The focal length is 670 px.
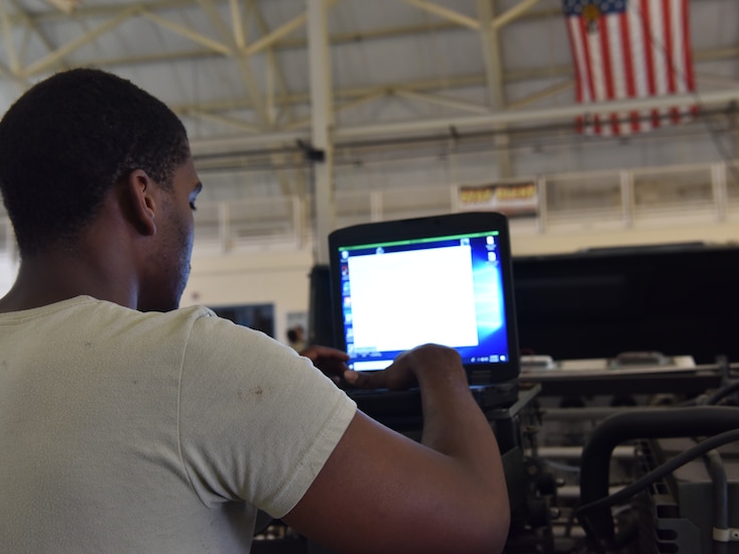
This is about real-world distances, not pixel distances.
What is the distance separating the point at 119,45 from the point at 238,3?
2.35 m

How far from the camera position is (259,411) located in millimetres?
575

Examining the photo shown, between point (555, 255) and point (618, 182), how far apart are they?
9.49 metres

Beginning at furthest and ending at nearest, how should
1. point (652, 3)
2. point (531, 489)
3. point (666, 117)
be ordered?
point (652, 3)
point (666, 117)
point (531, 489)

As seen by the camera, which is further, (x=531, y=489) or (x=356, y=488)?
(x=531, y=489)

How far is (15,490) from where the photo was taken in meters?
0.58

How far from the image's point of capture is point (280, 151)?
521 centimetres

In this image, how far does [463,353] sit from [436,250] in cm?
20

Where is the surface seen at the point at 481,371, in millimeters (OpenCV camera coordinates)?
(198, 167, 1175)

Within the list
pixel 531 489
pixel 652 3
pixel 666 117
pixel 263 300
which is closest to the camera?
pixel 531 489

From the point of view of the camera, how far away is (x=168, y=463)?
58cm

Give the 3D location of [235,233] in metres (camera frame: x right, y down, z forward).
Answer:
(-2.34, -0.77, 11.64)

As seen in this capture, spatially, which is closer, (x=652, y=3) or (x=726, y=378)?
(x=726, y=378)

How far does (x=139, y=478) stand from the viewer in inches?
23.0

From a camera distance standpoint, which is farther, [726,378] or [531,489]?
[726,378]

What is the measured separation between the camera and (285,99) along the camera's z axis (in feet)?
37.3

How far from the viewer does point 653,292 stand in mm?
1927

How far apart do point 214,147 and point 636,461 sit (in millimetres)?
3983

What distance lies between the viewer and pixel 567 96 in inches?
433

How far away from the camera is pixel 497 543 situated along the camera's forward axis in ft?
2.13

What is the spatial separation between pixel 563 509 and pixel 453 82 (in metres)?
10.0

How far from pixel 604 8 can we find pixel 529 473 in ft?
19.8

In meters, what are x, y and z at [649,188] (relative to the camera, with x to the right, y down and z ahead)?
(4.08, -1.28, 9.66)
